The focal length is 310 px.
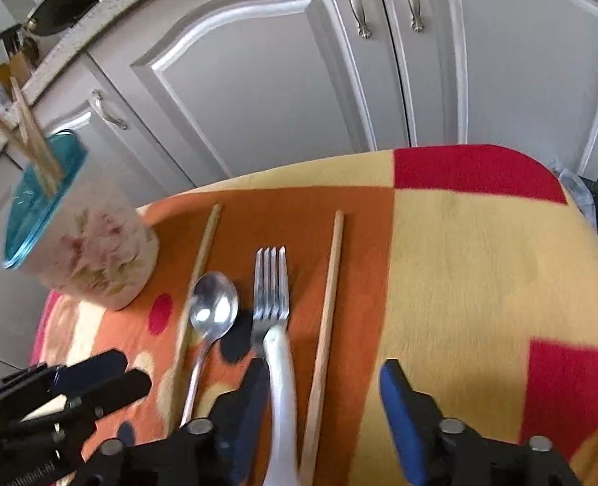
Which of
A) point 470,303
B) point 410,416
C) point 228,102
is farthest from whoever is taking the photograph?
point 228,102

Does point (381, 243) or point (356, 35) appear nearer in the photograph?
point (381, 243)

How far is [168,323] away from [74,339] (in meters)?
0.154

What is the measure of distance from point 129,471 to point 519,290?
0.187 metres

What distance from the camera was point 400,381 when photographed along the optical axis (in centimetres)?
9.4

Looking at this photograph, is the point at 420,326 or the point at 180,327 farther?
the point at 180,327

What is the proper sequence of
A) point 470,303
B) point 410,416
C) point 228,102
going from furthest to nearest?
point 228,102 > point 470,303 > point 410,416

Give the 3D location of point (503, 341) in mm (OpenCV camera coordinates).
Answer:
(102, 46, 124)

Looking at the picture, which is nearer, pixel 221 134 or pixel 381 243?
pixel 381 243

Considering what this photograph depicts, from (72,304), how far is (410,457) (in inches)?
14.59

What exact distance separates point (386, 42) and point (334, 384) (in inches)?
16.25

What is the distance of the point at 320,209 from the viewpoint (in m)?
0.214

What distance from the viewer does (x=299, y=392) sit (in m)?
0.149

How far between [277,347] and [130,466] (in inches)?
4.04

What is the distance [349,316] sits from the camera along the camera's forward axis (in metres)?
0.163

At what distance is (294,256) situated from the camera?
200mm

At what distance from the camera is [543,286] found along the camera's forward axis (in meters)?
0.129

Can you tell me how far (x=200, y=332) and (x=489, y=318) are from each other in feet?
0.564

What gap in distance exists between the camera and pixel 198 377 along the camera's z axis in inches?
6.82

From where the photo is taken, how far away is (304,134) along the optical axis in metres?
0.498

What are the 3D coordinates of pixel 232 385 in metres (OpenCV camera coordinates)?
(-0.040, 0.082, 0.164)

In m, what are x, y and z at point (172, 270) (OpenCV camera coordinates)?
(-0.104, 0.020, 0.238)

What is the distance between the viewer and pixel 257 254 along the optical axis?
0.632 ft
